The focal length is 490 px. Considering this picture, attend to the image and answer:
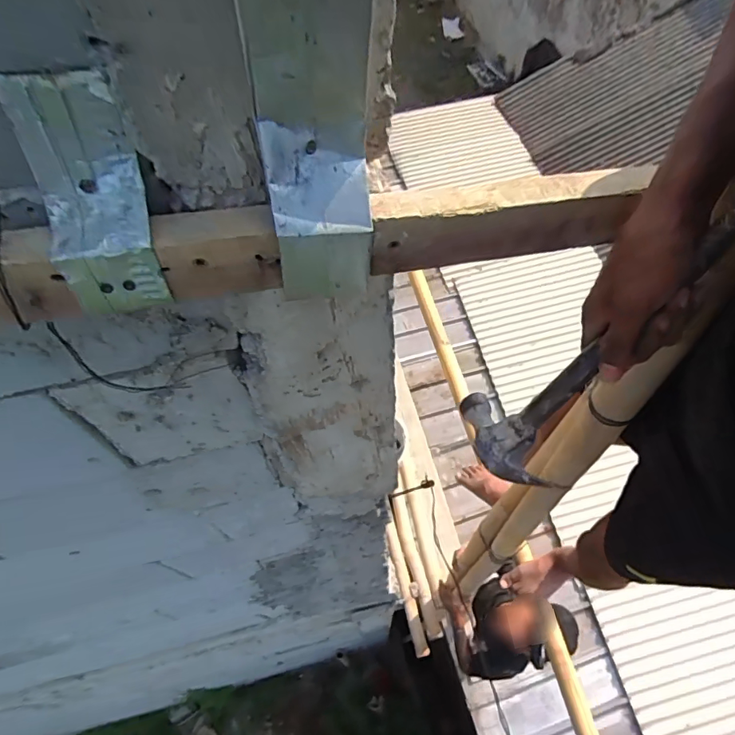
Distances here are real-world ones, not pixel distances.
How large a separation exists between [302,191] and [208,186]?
6.5cm

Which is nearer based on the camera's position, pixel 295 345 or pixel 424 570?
pixel 295 345

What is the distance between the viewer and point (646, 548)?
1.956 ft

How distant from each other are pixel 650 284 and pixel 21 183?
424 millimetres

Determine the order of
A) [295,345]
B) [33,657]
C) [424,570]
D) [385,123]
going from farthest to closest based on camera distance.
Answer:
[424,570]
[33,657]
[295,345]
[385,123]

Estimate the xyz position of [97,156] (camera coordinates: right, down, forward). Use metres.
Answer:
(-0.168, -0.131, 0.341)

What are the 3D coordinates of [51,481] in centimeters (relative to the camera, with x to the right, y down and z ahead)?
(-39.6, 14.8, 65.8)

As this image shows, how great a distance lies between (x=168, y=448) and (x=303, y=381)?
0.735 feet

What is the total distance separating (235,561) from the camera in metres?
1.139

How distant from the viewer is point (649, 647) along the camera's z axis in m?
1.105

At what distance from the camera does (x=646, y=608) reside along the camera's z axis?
44.84 inches

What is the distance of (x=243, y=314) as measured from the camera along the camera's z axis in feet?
1.520

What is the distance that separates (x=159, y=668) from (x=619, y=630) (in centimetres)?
179.5

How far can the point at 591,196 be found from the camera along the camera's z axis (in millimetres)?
391

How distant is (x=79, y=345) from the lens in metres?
0.473

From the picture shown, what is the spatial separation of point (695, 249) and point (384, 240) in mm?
221

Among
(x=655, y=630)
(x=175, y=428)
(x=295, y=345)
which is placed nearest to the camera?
(x=295, y=345)

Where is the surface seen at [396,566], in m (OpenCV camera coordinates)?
(0.131, 0.861, 2.043)

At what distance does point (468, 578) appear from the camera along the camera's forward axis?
5.354ft

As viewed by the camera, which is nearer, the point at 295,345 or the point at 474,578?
the point at 295,345

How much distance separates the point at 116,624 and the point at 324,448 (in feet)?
3.397

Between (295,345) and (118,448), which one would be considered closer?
(295,345)

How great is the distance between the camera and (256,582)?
1299mm
